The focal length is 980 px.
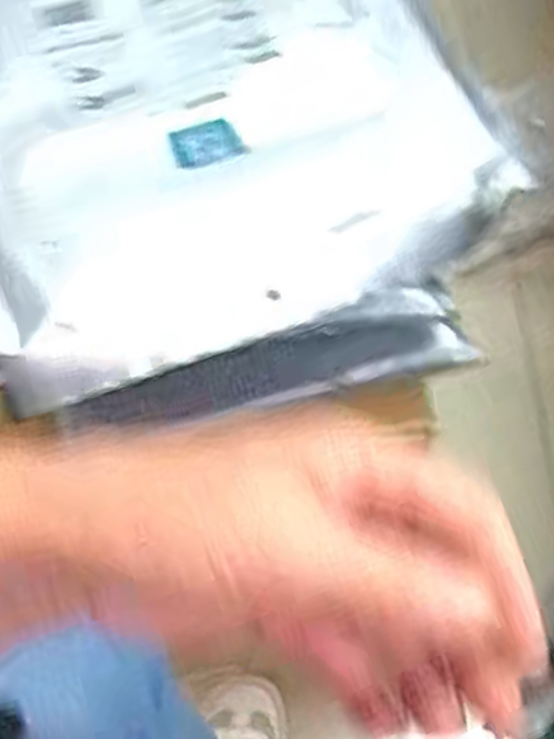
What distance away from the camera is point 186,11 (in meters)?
0.681

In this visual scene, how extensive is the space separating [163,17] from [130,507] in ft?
1.658

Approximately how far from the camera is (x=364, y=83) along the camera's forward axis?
610mm

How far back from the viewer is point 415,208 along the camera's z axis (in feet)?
1.837

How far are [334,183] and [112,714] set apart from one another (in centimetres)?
31.8

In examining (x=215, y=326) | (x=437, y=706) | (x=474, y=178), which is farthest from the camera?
(x=437, y=706)

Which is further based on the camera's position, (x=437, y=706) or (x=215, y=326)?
(x=437, y=706)

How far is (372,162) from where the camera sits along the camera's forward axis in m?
0.571

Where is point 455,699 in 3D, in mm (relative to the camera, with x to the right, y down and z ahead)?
(153, 283, 815)

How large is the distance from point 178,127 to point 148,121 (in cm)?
2.0

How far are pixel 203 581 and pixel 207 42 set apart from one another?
1.613 feet

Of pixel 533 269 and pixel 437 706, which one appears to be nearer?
pixel 437 706

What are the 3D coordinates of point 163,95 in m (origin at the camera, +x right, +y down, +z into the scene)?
(-0.071, -0.170, 0.628)

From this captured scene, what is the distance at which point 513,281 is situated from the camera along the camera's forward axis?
112.1 centimetres

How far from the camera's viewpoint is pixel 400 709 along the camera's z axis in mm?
821

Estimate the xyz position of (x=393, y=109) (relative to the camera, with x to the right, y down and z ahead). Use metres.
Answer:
(0.070, -0.156, 0.605)

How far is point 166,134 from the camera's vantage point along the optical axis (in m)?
0.602

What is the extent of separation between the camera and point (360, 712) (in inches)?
32.51

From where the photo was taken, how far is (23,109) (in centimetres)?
63.4

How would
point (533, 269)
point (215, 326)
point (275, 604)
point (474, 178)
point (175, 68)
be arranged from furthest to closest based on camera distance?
point (533, 269), point (175, 68), point (474, 178), point (215, 326), point (275, 604)

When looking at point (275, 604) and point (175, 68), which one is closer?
point (275, 604)

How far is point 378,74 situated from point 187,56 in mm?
126

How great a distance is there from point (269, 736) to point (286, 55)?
1.658ft
